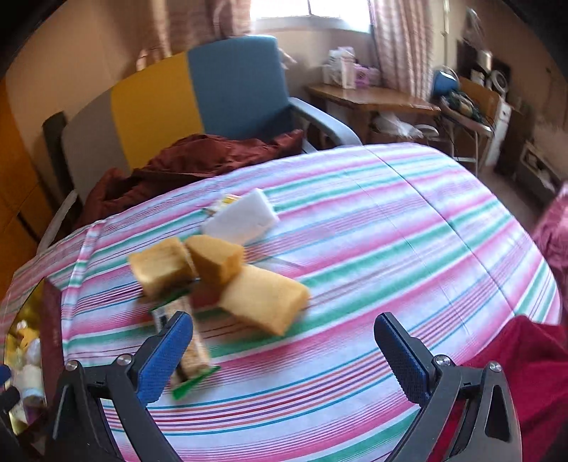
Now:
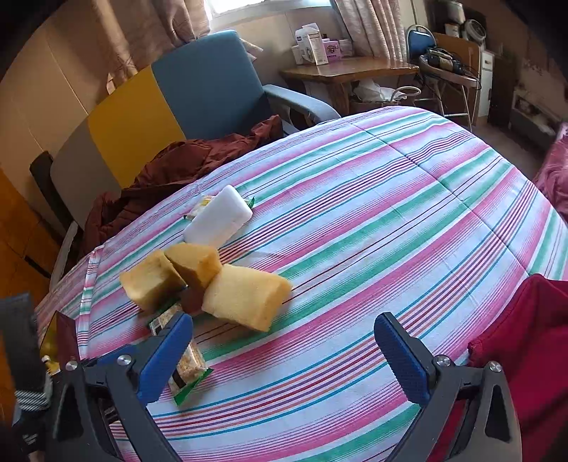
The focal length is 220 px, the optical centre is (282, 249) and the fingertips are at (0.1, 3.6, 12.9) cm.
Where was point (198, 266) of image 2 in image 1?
[224, 262]
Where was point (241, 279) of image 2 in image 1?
[263, 281]
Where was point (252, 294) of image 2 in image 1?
[273, 297]
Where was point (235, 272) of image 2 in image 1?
[259, 273]
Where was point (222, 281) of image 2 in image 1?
[243, 280]
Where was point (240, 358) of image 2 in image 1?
[250, 358]
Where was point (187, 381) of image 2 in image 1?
[190, 376]
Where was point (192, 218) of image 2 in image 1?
[212, 212]
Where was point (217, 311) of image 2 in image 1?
[235, 308]
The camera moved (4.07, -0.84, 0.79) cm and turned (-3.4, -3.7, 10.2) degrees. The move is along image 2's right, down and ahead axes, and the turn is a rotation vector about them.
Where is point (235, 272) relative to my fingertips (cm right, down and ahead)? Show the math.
In image 1: (259, 273)
Lens distortion: small
With the camera's turn undone = (259, 273) rotated by (3.4, 3.7, -10.2) degrees = (277, 262)
Disparity in x = 277 - 235 = 42 px
Pixels from centre = 277 - 282 = -5 px
Depth = (focal length · move right - pixels from centre · move ahead) / disparity = (220 · 4.07 - (-5) · 0.79) / 42 = (895.4 - (-3.95)) / 42 = 899.35 / 42 = 21.4 cm
Right of the camera = (x - centre x) · depth / focal length = (235 - 282) · 21.4 / 220 = -4.6 cm
Down from the camera = (y - centre y) · depth / focal length = (272 - 249) · 21.4 / 220 = 2.2 cm
Offset = (right, down, depth) - fingertips = (-4.6, 2.2, 21.4) - (0.1, 3.6, 12.9) = (-4.7, -1.4, 8.5) cm
Between the fingers? no
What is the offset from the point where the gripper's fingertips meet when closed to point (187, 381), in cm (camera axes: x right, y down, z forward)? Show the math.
In image 1: (190, 376)
Lens distortion: too large to triangulate
Depth by eye ≈ 17.3 cm
Right of the camera ≈ -9.4 cm
Down from the camera ≈ 13.1 cm
Offset = (right, down, depth) - fingertips = (-9.4, 13.1, 17.3) - (0.1, 3.6, 12.9) = (-9.5, 9.5, 4.4) cm
Between the fingers? no
